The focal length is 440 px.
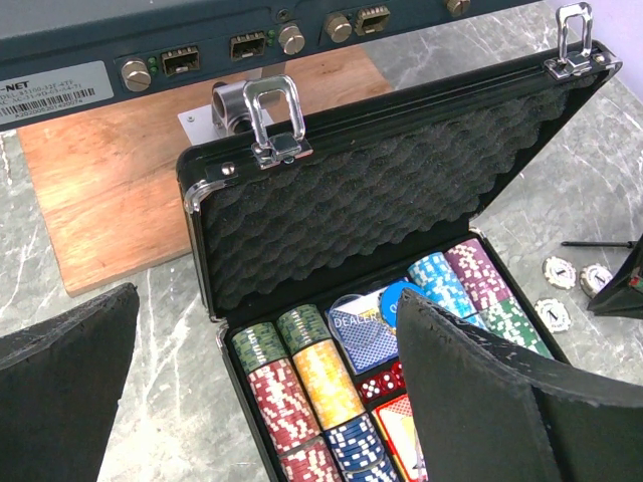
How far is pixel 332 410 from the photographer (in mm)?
360

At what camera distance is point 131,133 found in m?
0.478

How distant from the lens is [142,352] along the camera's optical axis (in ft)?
1.275

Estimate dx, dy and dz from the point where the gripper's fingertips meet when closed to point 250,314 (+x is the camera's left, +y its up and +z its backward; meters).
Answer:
(0.045, -0.048, -0.239)

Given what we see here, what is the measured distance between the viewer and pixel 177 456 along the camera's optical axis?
0.360 metres

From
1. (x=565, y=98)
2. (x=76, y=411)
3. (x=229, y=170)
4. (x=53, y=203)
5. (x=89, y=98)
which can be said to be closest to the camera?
(x=76, y=411)

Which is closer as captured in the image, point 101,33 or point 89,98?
point 101,33

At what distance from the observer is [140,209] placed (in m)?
0.439

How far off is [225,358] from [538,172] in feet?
1.490

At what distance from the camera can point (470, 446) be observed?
0.302ft

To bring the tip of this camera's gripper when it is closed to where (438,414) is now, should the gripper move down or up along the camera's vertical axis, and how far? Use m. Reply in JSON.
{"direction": "down", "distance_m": 0.025}

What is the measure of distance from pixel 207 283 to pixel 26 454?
0.749 feet

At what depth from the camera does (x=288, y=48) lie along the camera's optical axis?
190mm

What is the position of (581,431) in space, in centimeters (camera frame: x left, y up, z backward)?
(-3.4, -2.5, -6.0)

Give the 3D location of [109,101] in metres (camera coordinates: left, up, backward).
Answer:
(0.090, 0.059, -0.176)

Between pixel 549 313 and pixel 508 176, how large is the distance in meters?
0.173

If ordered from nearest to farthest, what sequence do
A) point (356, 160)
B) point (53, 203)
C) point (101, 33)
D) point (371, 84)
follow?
point (101, 33), point (356, 160), point (53, 203), point (371, 84)

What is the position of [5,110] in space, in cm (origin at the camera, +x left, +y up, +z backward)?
(12.0, 5.0, -15.4)

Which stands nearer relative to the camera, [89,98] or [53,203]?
[89,98]

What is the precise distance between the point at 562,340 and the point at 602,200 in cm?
20.9

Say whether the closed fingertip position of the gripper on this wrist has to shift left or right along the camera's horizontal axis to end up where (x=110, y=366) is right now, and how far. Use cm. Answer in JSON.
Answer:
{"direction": "left", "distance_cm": 4.1}

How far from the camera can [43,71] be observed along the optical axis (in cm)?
14.9

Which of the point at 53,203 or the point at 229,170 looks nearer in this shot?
the point at 229,170

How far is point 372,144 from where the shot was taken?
25.1 cm

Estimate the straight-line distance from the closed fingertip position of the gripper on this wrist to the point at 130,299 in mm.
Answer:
45

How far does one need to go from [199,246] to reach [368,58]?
443 mm

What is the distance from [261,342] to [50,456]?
0.288 meters
